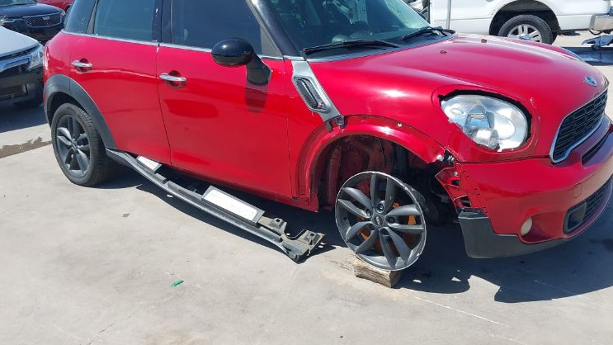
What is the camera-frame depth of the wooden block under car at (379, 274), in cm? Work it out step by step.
Edges: (352, 264), (399, 279)
Actual span across the view ≈ 29.0 cm
Span in pixels = √((399 − 352)² + (279 − 264)²) = 49 px
Focal length ≈ 550 px
Distance from the camera = focal length × actual span / span in pixels = 550 × 29.0 / 49 = 325.5 cm
